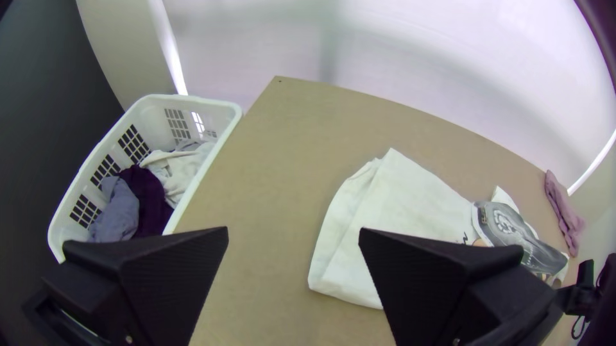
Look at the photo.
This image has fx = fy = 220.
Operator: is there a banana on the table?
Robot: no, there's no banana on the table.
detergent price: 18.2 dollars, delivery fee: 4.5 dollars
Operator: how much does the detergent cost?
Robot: the detergent costs 18.2 dollars.
Operator: what depth is the shirt at column 410, row 199 at
(in millimeters)
Robot: 334 mm
Operator: Can you tell how far the white basket at column 231, row 110 is from the camera? (in millimeters)
Robot: 504 mm
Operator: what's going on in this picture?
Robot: a robot's gripper is over a tan table with a white piece of fabric laid out on it, a small pinkish cloth at the right edge, and a white basket of clothes on the left.
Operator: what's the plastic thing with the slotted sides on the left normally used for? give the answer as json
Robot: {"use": "holding and carrying laundry"}
